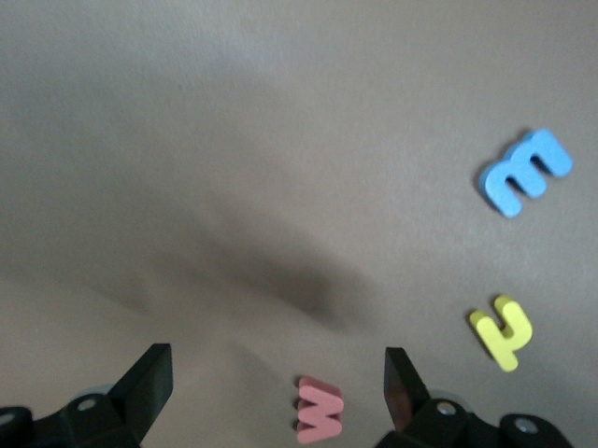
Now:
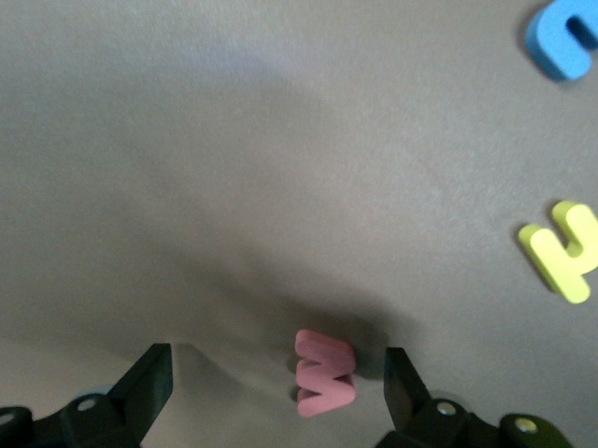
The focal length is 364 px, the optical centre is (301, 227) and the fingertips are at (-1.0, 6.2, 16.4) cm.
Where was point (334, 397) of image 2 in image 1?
[326, 430]
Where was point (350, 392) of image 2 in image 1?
[338, 427]
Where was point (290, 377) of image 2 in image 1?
[292, 412]
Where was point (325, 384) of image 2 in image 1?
[319, 419]
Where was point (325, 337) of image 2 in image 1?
[321, 384]
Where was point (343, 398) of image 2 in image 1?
[333, 431]
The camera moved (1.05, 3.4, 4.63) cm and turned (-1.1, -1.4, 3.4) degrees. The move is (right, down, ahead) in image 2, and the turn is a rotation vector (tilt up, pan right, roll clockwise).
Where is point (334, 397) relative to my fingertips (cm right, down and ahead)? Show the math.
In image 1: (326, 430)
Lens distortion: small, but the parallax is too slight for a reliable depth
Estimated depth ~ 14.6 cm
Right of the camera = (x - centre x) * depth / focal length = (334 - 301) * 14.6 / 364 = 1.3 cm
Down from the camera = (y - centre y) * depth / focal length = (397 - 227) * 14.6 / 364 = 6.8 cm
From the fingertips = (right, down, depth) - fingertips = (1.3, 6.8, 14.6) - (-1.0, 6.2, 16.4) = (2.3, 0.6, -1.8) cm
If I closed now, would that point be between the fingertips? maybe
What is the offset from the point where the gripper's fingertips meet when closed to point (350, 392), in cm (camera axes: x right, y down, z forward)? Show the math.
In image 1: (338, 427)
Lens distortion: small
Corrected for the turn = (338, 427) rotated by (1.1, 1.4, -3.4) degrees = (358, 416)
Shift in y = 416 - 392 = 24 px
Pixels from centre = 416 - 227 = 189 px
Depth = (focal length * move down - pixels from centre * move ahead) / shift = (364 * 3.4 - 189 * 4.63) / 24 = (1237.6 - 875.07) / 24 = 362.53 / 24 = 15.1 cm
Right of the camera = (x - centre x) * depth / focal length = (350 - 301) * 15.1 / 364 = 2.0 cm
Down from the camera = (y - centre y) * depth / focal length = (392 - 227) * 15.1 / 364 = 6.8 cm
From the fingertips = (right, down, depth) - fingertips = (2.0, 6.8, 15.1) - (-1.0, 6.2, 16.4) = (3.0, 0.6, -1.3) cm
If I closed now, would that point be between the fingertips? maybe
